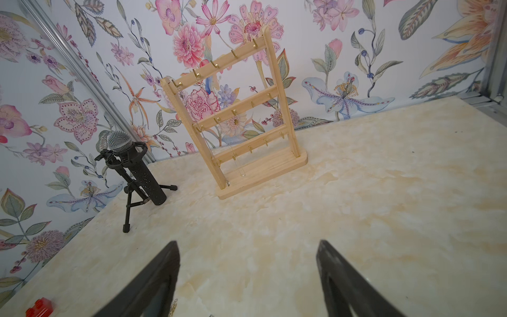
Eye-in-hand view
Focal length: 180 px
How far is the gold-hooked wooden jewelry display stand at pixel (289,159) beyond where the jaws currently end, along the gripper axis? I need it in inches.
13.1 inches

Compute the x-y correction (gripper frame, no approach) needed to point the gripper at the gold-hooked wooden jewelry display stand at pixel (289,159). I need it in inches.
Right: 4.0 inches / down: 5.0 inches

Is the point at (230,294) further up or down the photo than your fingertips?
Down

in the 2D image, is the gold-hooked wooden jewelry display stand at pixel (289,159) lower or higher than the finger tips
Higher

